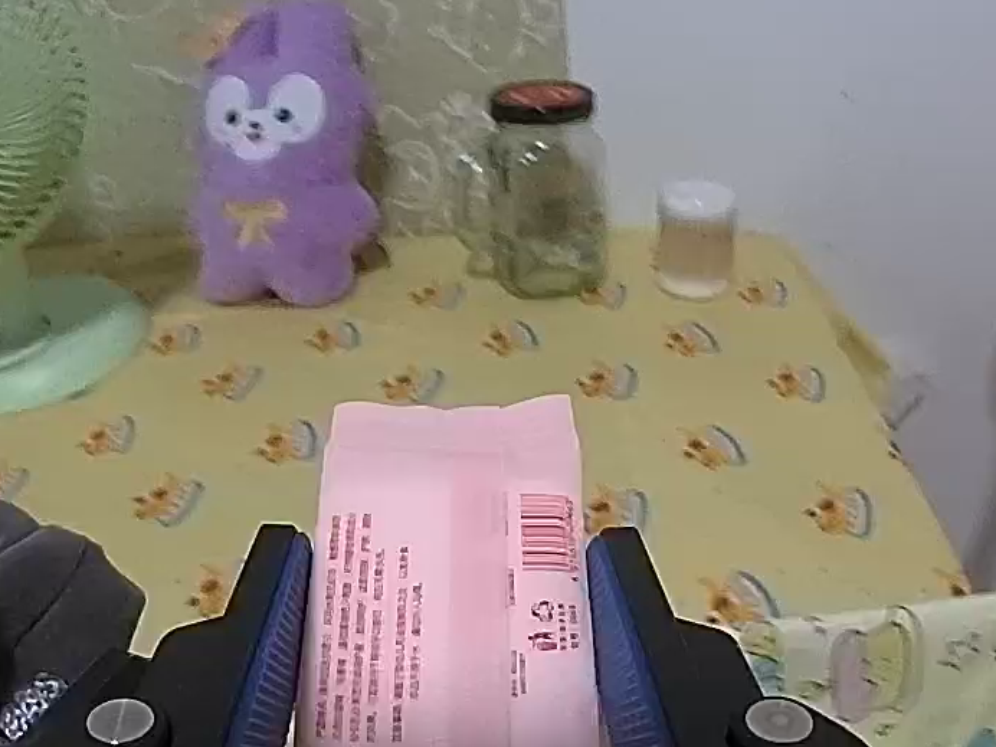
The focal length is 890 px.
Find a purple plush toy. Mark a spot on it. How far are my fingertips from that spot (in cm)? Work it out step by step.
Where the fingertips would meet: at (454, 576), depth: about 12.9 cm
Purple plush toy: at (281, 218), depth: about 60.7 cm
Ahead = object depth - fingertip depth = 60.7 - 12.9 = 47.8 cm
Right of the fingertips: about -11.6 cm
Down from the fingertips: about -11.5 cm
Straight-line distance = sqrt(ahead^2 + right^2 + down^2) = sqrt(47.8^2 + (-11.6)^2 + (-11.5)^2) = 50.5 cm
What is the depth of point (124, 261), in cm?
71.7
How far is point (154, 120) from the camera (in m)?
0.69
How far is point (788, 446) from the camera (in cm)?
45.8
